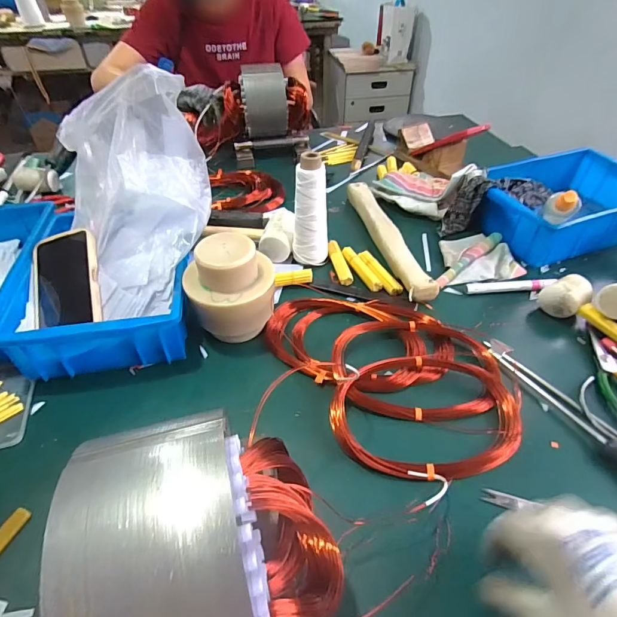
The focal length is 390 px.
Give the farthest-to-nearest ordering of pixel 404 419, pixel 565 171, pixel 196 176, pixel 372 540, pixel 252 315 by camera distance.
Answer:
pixel 565 171 > pixel 196 176 > pixel 252 315 > pixel 404 419 > pixel 372 540

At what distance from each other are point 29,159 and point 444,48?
206.2cm

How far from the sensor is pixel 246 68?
83.9 centimetres

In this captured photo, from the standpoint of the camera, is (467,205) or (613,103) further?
(613,103)

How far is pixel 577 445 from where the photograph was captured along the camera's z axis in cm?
42.3

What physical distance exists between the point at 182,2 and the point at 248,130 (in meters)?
0.418

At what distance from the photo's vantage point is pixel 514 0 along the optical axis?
5.125 feet

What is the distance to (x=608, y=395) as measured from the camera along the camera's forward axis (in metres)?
0.457

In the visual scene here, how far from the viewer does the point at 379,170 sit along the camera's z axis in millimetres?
876

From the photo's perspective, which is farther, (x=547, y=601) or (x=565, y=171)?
(x=565, y=171)

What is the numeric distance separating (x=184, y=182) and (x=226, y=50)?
0.762m

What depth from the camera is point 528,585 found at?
0.259 metres

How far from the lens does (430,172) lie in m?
0.870

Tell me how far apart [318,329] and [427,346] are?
0.488ft

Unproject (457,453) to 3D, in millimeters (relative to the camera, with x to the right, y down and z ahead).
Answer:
(155, 151, 403)

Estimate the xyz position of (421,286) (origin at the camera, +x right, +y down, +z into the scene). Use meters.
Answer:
(0.162, -0.031, 0.554)

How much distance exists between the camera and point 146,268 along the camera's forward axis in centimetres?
49.5

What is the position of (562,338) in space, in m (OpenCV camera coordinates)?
(0.349, 0.041, 0.532)

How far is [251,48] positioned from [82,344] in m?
0.982

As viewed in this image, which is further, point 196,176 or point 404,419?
point 196,176

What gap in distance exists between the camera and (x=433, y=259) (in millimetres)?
655

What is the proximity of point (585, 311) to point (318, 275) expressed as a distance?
37.7 centimetres

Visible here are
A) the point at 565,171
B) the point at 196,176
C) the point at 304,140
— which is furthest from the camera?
the point at 304,140
